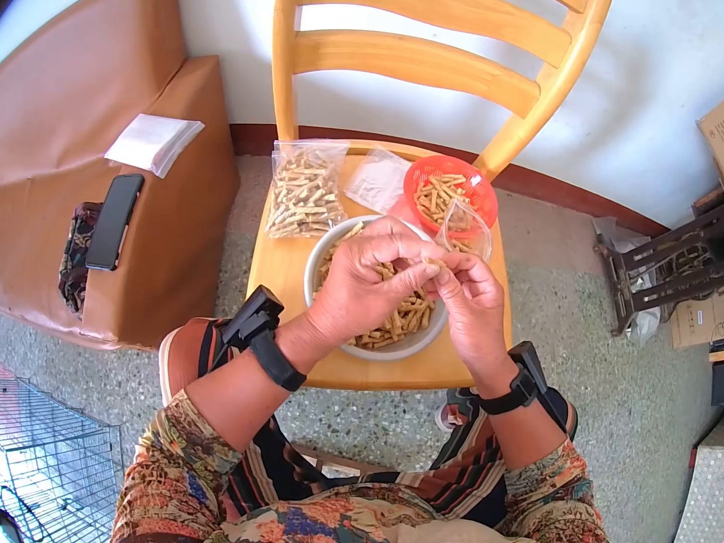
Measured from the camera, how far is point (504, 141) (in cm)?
46.8

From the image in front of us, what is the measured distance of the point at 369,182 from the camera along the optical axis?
0.52 meters

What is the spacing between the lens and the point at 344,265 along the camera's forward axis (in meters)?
0.26

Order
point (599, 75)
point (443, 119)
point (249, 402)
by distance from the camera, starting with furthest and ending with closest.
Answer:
point (443, 119)
point (599, 75)
point (249, 402)

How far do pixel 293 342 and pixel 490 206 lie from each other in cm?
39.7

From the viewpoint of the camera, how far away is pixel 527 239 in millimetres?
1024

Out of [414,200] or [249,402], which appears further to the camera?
[414,200]

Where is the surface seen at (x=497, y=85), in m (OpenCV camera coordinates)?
(0.190, -0.277, 0.364)

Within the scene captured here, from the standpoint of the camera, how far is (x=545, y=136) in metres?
0.77

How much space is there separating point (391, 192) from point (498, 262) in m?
0.23

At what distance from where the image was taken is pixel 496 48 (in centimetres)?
49.8

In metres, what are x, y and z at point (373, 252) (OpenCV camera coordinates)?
(0.009, -0.016, 0.259)

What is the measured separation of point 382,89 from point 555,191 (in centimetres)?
77.9

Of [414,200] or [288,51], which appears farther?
[414,200]

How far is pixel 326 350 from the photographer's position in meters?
0.28

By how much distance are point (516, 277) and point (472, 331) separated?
0.79 m

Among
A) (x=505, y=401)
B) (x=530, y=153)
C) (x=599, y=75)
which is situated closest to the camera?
(x=505, y=401)

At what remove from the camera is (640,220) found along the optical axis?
0.99m

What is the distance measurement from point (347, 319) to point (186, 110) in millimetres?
553

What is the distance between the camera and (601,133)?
0.66m

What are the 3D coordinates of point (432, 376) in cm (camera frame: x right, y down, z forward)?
(10.0, 15.1, 41.9)

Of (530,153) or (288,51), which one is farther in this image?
(530,153)

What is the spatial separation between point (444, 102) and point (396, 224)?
65.2cm
